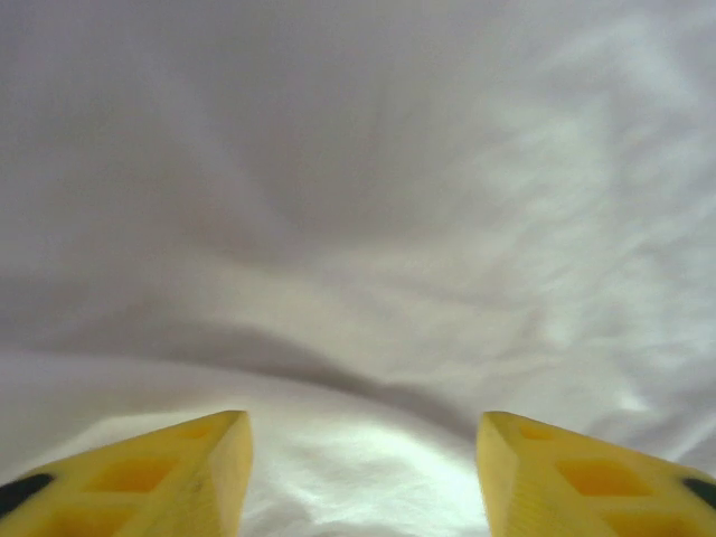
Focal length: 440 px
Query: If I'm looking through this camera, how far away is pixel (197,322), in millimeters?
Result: 117 mm.
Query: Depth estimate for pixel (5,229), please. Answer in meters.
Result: 0.097 m.
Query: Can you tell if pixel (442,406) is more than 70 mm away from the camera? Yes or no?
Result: Yes.
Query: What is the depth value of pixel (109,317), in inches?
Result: 4.3 in.
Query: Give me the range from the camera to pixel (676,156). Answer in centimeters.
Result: 15.6 cm.
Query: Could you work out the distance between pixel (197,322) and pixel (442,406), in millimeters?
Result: 87 mm.
